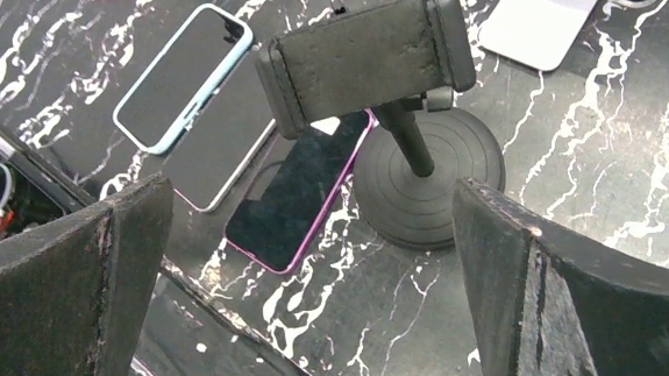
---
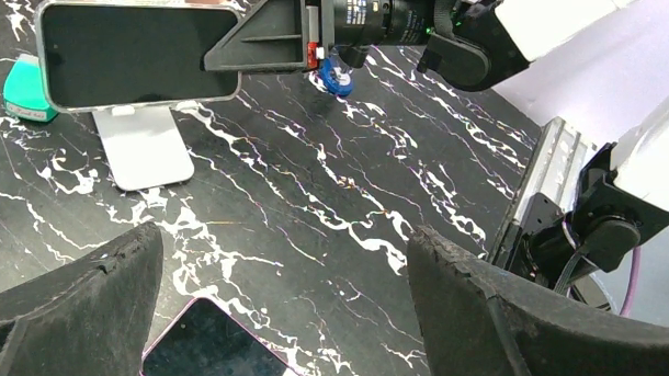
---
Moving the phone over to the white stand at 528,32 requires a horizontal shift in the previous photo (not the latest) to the right.
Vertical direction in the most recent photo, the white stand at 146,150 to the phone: up.
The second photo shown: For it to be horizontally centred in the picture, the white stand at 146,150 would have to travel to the right.
